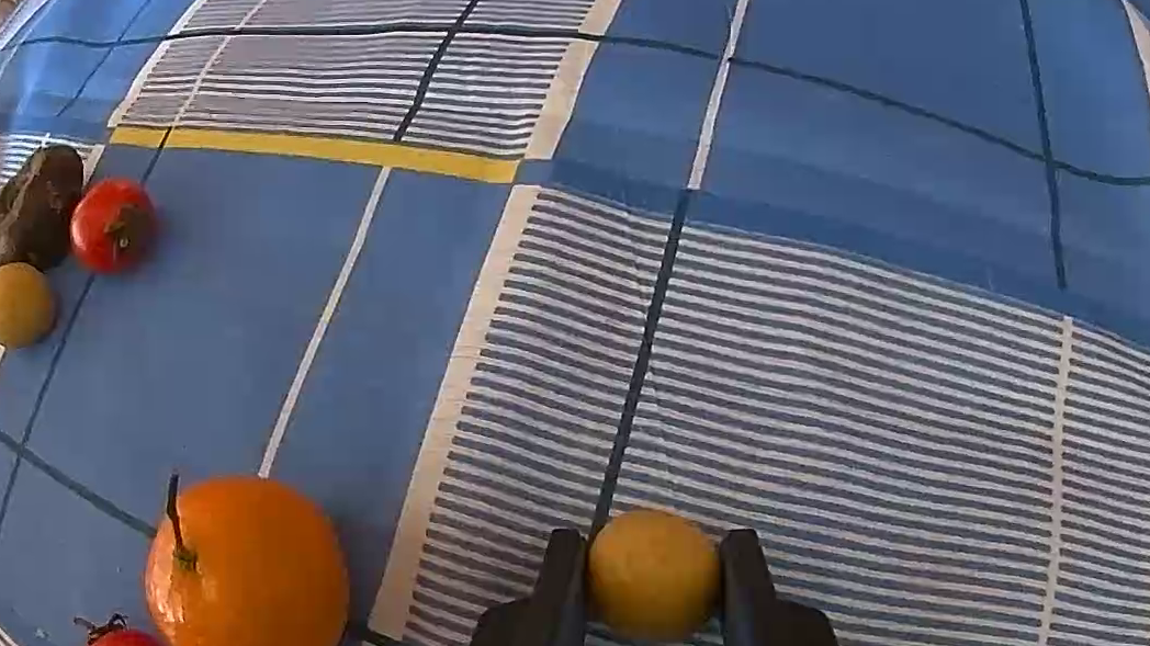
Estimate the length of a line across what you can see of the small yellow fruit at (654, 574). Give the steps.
Actual span ≈ 2.2 cm
Edges: (654, 510), (654, 639)
Span in pixels = 639 - 510 = 129 px
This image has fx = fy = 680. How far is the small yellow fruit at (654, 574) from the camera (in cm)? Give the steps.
Depth = focal length · actual span / span in pixels = 680 · 2.2 / 129 = 11.6 cm
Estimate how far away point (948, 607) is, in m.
0.118
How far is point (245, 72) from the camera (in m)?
0.175
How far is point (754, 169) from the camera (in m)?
0.153
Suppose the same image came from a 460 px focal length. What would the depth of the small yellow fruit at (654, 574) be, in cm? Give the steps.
Depth = focal length · actual span / span in pixels = 460 · 2.2 / 129 = 7.8 cm
